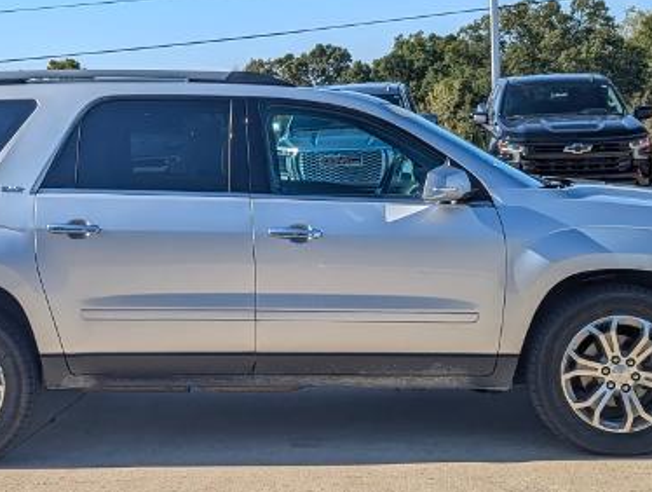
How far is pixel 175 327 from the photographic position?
494 centimetres

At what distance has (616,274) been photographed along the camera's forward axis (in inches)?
200

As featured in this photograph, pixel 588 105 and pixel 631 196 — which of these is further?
pixel 588 105

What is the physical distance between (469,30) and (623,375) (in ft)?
171

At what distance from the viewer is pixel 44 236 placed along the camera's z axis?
488 centimetres

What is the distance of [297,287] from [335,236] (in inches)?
11.9

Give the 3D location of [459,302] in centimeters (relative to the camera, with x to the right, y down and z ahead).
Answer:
(64, 27, 497)

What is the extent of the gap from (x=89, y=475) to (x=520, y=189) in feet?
8.23

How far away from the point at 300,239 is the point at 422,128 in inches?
34.2

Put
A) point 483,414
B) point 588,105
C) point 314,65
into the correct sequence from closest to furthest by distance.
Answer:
point 483,414 < point 588,105 < point 314,65

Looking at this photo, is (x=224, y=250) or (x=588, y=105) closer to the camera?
(x=224, y=250)

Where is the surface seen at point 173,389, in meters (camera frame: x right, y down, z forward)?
(-0.75, 0.71, 5.07)

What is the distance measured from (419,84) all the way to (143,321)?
1997 inches

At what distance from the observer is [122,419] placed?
231 inches

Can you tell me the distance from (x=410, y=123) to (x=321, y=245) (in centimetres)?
80

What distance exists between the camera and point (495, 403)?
6080 millimetres

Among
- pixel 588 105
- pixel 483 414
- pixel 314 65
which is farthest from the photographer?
pixel 314 65

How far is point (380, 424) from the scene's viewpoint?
18.6 ft

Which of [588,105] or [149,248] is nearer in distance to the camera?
[149,248]

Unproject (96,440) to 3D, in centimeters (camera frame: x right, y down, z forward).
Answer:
(-122, 103, 546)

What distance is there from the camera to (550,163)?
12.9m

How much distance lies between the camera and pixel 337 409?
6.00m

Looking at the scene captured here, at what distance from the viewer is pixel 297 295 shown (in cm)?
492
